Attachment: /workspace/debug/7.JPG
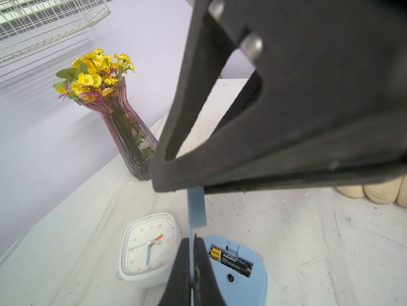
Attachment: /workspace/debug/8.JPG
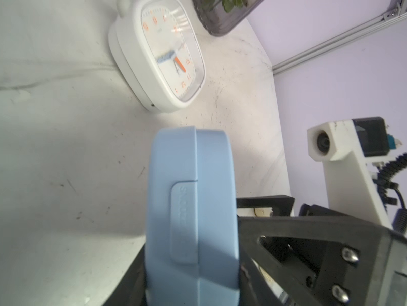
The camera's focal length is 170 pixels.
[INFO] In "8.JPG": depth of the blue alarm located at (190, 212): 6.9 centimeters.
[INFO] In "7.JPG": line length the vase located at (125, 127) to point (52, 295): 30.9 centimeters.
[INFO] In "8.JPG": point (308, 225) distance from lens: 11.0 centimeters.
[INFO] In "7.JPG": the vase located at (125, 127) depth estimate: 35.6 centimeters.
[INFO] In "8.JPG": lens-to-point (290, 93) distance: 75.5 centimeters.
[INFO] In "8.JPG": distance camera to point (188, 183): 7.1 centimeters.
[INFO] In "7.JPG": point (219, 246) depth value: 23.4 centimeters.
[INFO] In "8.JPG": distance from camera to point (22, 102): 9.9 centimeters.
